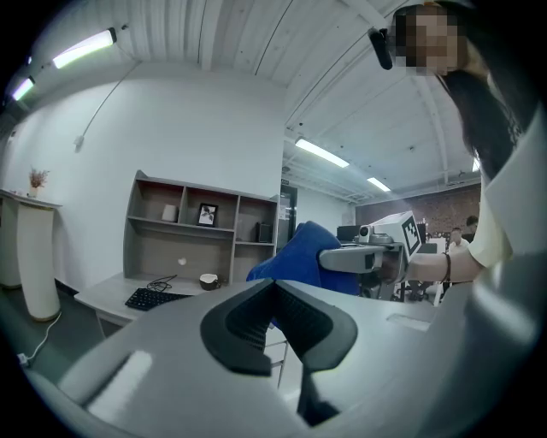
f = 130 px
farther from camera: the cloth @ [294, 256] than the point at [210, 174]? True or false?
False

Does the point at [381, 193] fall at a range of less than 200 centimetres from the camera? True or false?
False

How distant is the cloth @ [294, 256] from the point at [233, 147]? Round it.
~102 centimetres

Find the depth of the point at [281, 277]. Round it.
Roughly 15 centimetres.

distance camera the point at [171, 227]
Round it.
About 67 centimetres from the camera.

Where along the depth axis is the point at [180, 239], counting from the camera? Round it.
About 70 centimetres from the camera.

